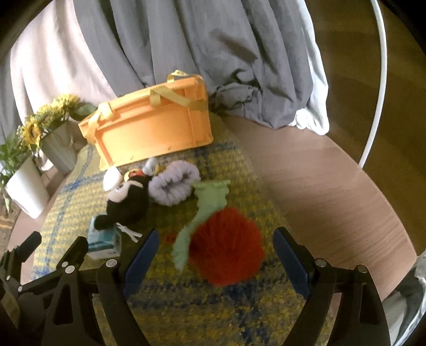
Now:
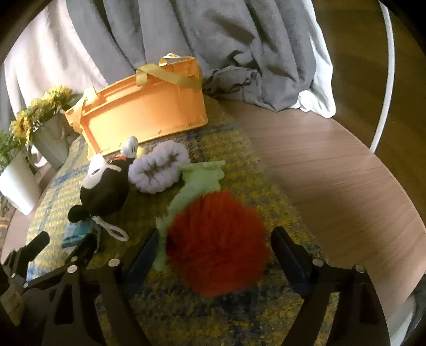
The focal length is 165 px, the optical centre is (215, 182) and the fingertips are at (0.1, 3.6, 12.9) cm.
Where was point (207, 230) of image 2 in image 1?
[223, 236]
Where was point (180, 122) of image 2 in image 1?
[188, 140]
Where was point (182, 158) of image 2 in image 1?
[194, 176]
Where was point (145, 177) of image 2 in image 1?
[163, 192]
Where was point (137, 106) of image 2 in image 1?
[149, 124]
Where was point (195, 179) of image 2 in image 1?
[207, 196]
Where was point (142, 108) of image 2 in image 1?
[154, 126]
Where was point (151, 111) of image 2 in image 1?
[162, 128]
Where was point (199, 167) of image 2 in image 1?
[210, 186]
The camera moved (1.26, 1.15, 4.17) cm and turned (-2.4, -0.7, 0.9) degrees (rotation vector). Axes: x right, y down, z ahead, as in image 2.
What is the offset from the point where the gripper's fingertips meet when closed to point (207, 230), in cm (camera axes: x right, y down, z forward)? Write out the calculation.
Same point in image 1: (223, 236)
Lens distortion: small
With the camera's turn undone = (223, 236) rotated by (2.4, 0.7, -0.9) degrees = (226, 228)
Parallax in x = 226 - 207 = 19 px
Pixels from centre = 226 - 215 = 11 px
Depth = (focal length × move right - pixels from centre × move ahead) / parallax = (165 × 1.26 - 11 × 4.17) / 19 = (207.9 - 45.87) / 19 = 162.03 / 19 = 8.5 cm
Right of the camera = (x - centre x) × depth / focal length = (207 - 215) × 8.5 / 165 = -0.4 cm
Down from the camera = (y - centre y) × depth / focal length = (230 - 182) × 8.5 / 165 = 2.5 cm
From the fingertips = (right, down, depth) - fingertips = (-0.4, 2.5, 8.5) - (0.1, 3.6, 12.9) = (-0.5, -1.1, -4.4) cm
Between the fingers? no
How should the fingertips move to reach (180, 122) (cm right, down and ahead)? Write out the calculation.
Same point in image 1: (188, 140)
Lens distortion: too large to triangulate
Depth by eye ≈ 30.2 cm
Right of the camera ≈ -6.8 cm
Down from the camera ≈ -11.9 cm
From the fingertips = (right, down, depth) - fingertips = (-6.8, -11.9, 30.2) - (0.1, 3.6, 12.9) = (-6.9, -15.5, 17.3) cm
Between the fingers? no
